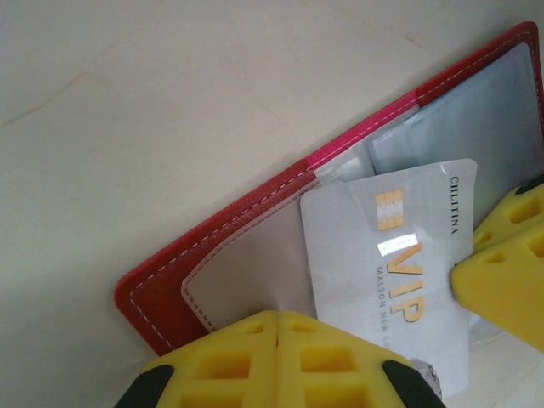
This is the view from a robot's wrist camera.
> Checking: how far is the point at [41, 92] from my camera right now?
approx. 0.065 m
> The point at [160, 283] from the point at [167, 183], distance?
approx. 0.024 m
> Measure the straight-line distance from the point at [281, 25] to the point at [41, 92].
approx. 0.056 m
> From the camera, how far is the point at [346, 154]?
approx. 0.097 m
